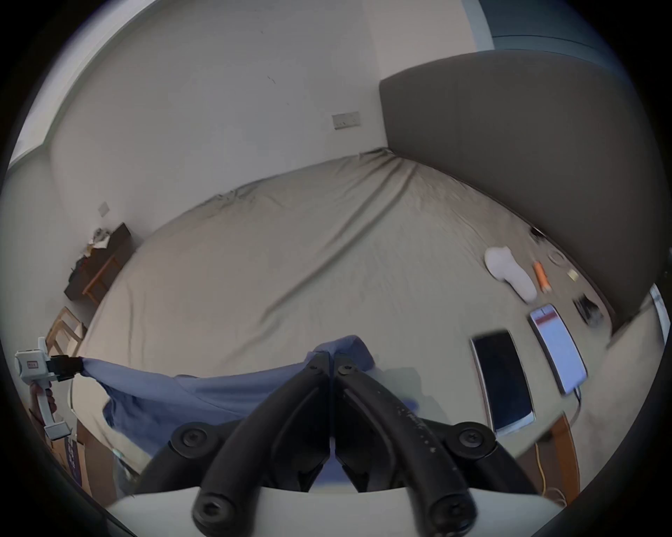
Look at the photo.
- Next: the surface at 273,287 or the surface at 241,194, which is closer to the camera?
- The surface at 273,287 is closest.
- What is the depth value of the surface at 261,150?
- Its depth is about 108.7 centimetres.
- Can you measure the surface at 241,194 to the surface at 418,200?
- They're about 96.0 centimetres apart.
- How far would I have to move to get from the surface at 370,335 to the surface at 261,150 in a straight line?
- About 129.7 centimetres, straight-line.
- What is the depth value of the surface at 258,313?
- Approximately 36.5 centimetres.
